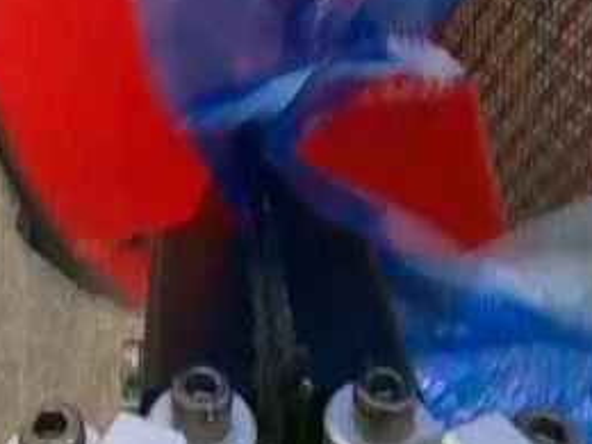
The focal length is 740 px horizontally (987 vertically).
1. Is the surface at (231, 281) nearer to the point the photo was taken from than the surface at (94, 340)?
Yep
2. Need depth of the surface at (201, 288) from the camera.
11.2 cm
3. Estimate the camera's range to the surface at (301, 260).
11.6 cm
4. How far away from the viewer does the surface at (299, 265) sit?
11.6 cm
